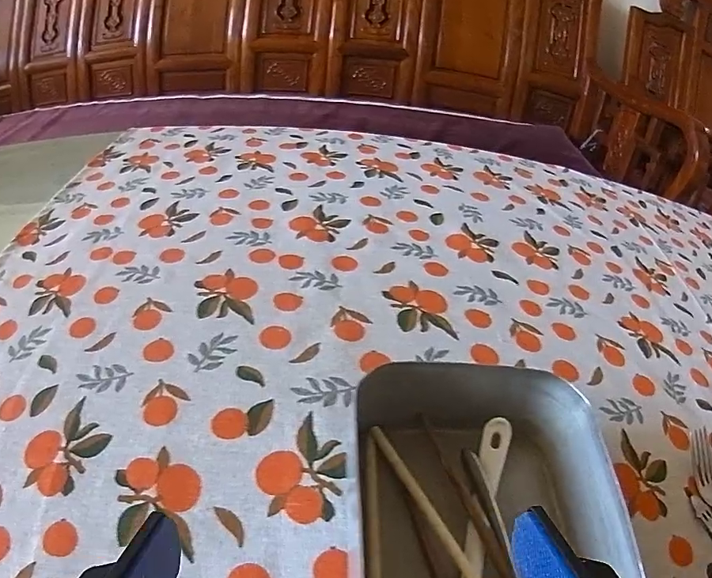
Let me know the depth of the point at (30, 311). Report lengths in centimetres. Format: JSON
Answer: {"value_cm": 31.2}
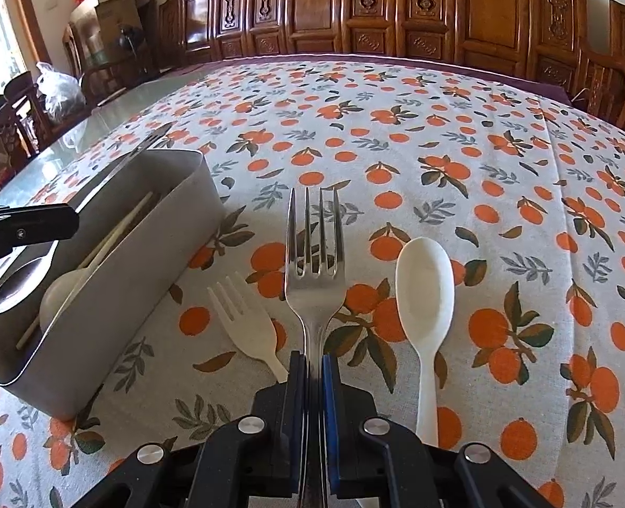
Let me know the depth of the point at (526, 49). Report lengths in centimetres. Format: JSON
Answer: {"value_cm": 76.0}
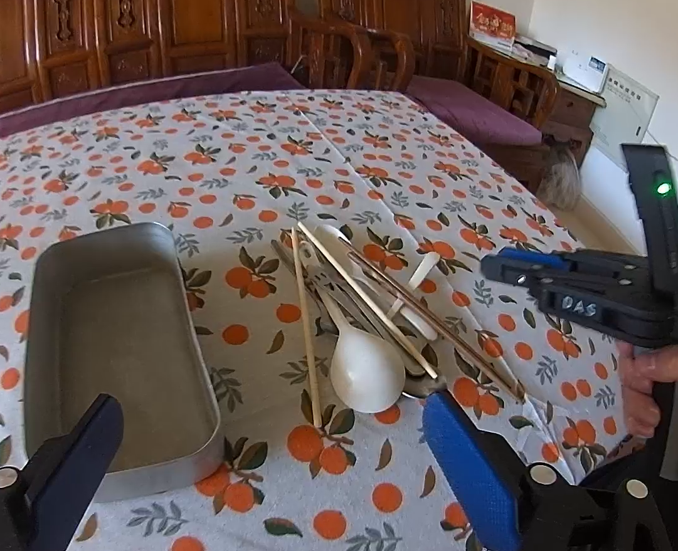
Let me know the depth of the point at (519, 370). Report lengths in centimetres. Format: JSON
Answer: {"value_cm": 32.0}
